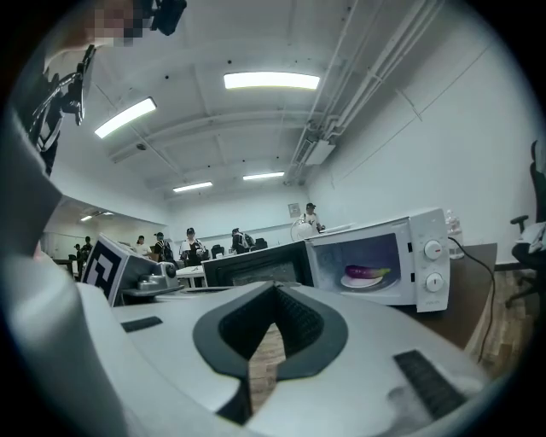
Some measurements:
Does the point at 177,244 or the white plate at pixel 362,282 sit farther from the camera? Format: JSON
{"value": "point at 177,244"}
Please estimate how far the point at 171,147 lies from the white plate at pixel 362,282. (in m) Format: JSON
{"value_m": 3.99}
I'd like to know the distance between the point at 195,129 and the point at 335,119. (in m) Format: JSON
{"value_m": 2.86}
